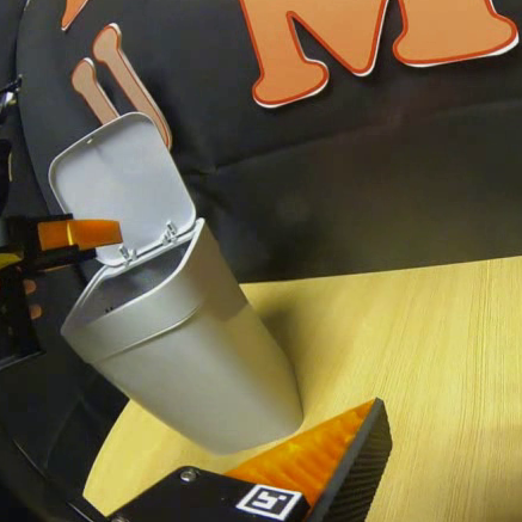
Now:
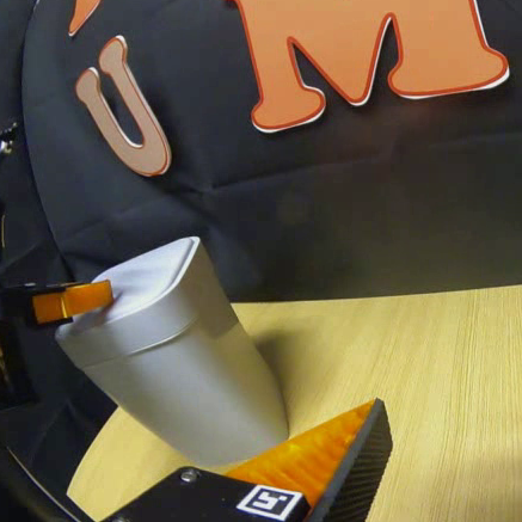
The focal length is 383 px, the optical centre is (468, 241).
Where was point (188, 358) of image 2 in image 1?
[197, 344]
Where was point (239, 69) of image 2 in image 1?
[238, 47]
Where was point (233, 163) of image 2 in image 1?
[236, 141]
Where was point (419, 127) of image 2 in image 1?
[427, 95]
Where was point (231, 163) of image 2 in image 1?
[233, 141]
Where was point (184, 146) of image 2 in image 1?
[185, 127]
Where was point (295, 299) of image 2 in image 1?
[305, 276]
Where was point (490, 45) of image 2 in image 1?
[497, 12]
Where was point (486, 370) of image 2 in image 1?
[502, 343]
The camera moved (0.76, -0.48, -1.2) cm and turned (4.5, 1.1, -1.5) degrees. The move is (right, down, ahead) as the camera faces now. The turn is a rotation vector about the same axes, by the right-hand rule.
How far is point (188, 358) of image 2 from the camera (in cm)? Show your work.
Match in image 1: (197, 344)
Lens distortion: too large to triangulate
Depth: about 30.3 cm
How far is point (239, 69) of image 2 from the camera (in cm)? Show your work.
Match in image 1: (238, 47)
Lens distortion: too large to triangulate
Depth: about 42.2 cm
